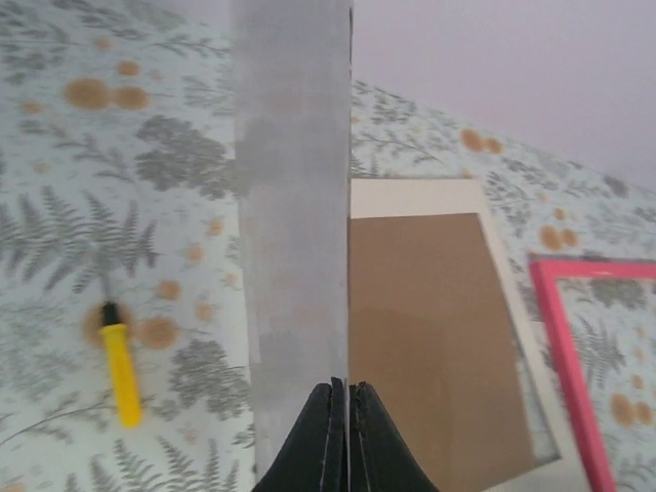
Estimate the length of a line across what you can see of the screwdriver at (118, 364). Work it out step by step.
Actual size ≈ 13.2 cm
Endpoints: (102, 273), (130, 427)
Size in pixels = √((130 − 102)² + (427 − 273)²) = 157 px
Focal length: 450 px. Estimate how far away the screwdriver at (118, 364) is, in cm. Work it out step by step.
Depth = focal length × actual size / size in pixels = 450 × 13.2 / 157 = 37.8 cm
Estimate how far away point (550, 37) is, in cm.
51.5
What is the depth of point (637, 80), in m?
0.561
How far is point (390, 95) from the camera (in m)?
0.614
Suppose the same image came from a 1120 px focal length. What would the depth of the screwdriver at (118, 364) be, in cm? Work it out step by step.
Depth = focal length × actual size / size in pixels = 1120 × 13.2 / 157 = 94.2 cm
